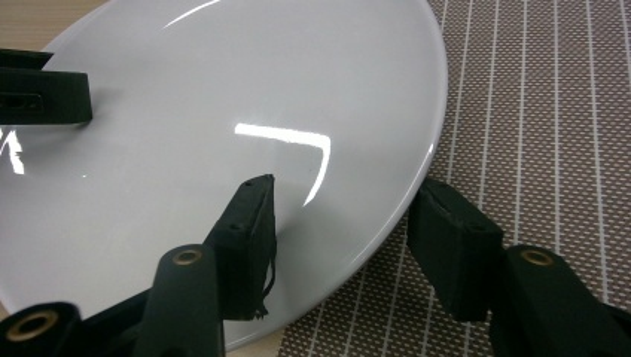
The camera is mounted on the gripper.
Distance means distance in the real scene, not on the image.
The straight-line distance between pixel (93, 195) and pixel (619, 192) is 201 mm.
Pixel (375, 292) and pixel (283, 73) are 94 mm apart.
A straight line from pixel (366, 250) to pixel (354, 243) would be 4 mm long.
The camera sees pixel (354, 243) at a depth of 84 mm.
The camera sees pixel (619, 192) at a depth of 116 mm.
Pixel (381, 21) sits deeper in the scene than pixel (366, 250), by 33 mm.
